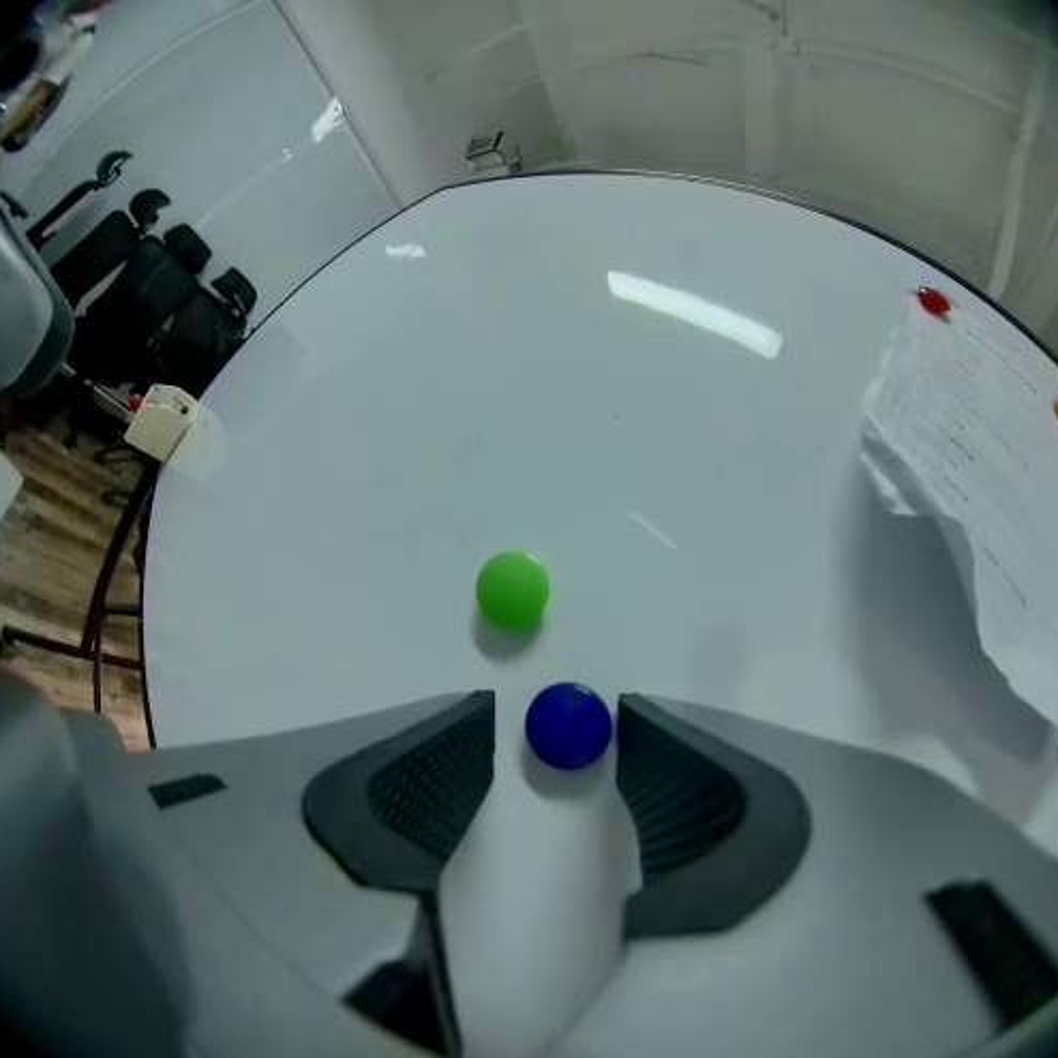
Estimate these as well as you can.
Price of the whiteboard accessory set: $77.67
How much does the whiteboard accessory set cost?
The whiteboard accessory set costs $77.67.

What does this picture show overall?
A gripper is positioned around a round blue object on a glossy white board, with a round green one nearby and a sheet of paper on the right.

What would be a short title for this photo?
Gripper at a Glossy White Board

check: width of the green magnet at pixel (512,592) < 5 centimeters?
yes

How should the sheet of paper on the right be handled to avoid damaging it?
Gently, without creasing or tearing it

